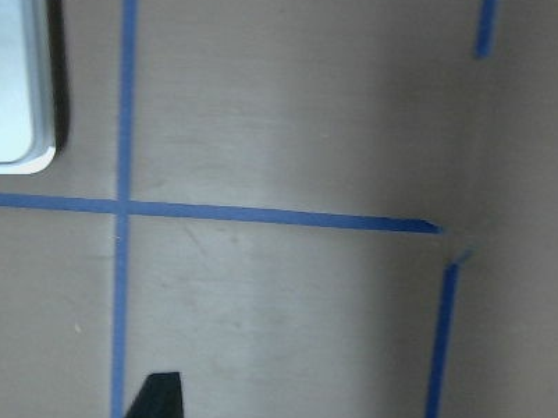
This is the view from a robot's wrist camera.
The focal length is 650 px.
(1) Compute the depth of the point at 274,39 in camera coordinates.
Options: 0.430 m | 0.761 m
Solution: 0.430 m
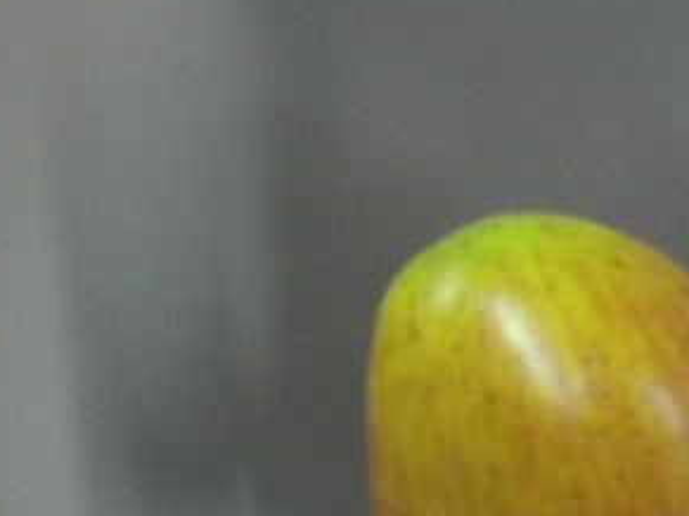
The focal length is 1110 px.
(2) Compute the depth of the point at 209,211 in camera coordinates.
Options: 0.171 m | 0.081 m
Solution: 0.171 m
